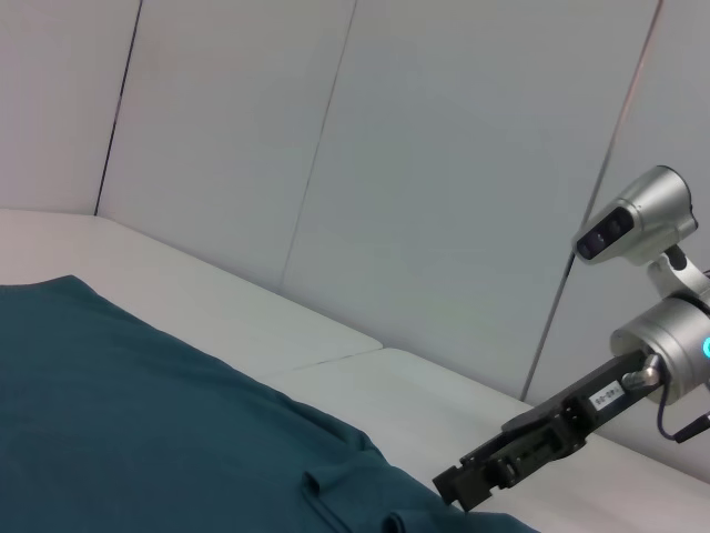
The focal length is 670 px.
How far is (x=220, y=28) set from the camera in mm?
1041

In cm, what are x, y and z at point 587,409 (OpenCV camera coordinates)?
(15.2, 8.7, 43.1)

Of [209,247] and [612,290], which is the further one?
[209,247]

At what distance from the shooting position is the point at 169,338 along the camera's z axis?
0.66 meters

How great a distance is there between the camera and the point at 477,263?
859 mm

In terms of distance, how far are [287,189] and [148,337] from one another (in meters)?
0.41

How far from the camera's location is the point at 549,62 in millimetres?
808

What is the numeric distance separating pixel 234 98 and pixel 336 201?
24.0cm

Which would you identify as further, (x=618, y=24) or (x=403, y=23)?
(x=403, y=23)

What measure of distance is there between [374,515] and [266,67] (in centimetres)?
73.7

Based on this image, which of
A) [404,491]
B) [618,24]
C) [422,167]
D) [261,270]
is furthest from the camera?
[261,270]

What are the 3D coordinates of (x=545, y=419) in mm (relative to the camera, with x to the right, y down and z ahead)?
(126, 95, 435)

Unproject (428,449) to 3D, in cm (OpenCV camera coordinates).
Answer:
(7.3, 15.9, 60.6)

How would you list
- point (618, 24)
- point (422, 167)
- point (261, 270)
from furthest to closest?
point (261, 270) > point (422, 167) > point (618, 24)

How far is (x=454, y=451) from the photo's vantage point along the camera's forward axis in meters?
0.62

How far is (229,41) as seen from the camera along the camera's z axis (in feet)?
3.39

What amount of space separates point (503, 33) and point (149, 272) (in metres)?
0.55

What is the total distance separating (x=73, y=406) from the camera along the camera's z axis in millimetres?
486

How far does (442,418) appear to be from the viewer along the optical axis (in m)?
0.69

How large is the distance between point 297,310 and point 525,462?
551mm

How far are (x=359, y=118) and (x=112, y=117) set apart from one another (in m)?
0.46

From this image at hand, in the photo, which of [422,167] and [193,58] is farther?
[193,58]

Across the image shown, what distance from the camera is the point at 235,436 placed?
20.09 inches
